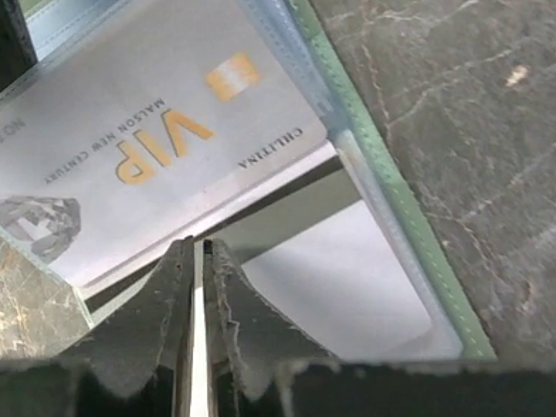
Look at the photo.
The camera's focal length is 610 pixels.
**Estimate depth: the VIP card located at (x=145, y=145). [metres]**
0.161 metres or so.

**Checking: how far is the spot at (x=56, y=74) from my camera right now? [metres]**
0.160 metres, roughly.

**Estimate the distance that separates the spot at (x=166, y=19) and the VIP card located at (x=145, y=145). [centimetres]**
Straight line: 3.4 centimetres.

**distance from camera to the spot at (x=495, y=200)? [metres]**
About 0.161 metres from the camera.

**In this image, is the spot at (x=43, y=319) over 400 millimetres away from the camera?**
no

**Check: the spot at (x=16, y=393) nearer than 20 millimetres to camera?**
no

